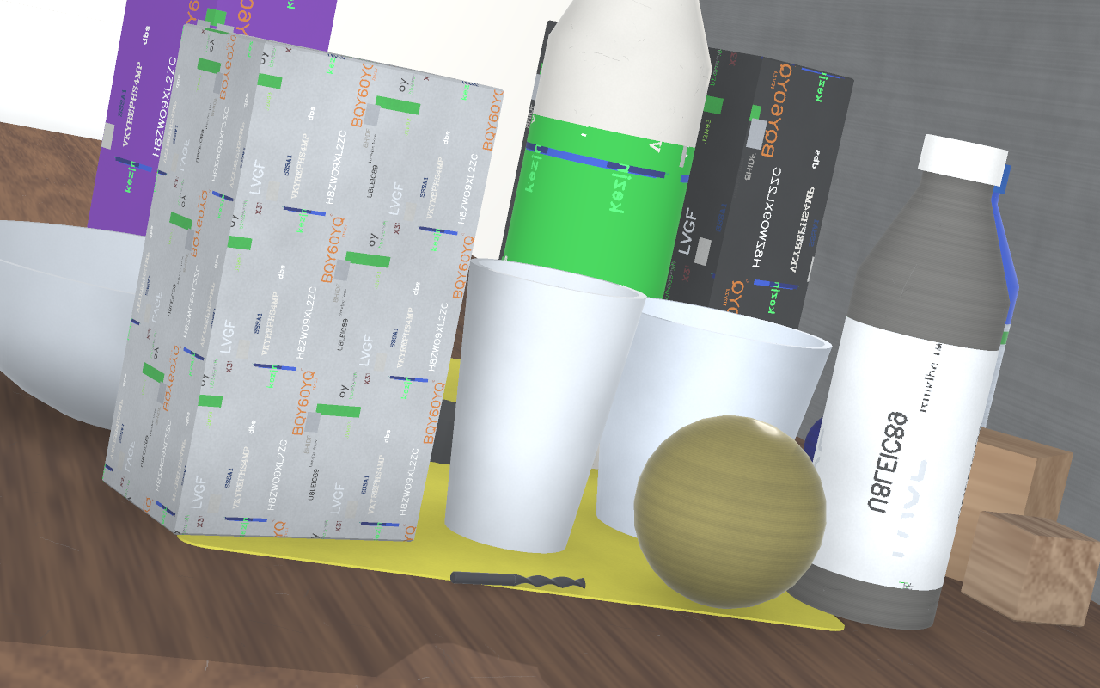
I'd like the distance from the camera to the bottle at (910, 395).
It's about 678 millimeters away.
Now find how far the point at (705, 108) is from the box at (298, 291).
346 millimeters or so.
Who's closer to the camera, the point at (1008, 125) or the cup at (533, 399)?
The cup at (533, 399) is closer.
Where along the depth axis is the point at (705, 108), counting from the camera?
I'd estimate 915 millimeters.
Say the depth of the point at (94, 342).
The depth is 693 millimeters.
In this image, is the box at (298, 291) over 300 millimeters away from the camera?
yes
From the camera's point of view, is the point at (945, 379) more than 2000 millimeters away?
no
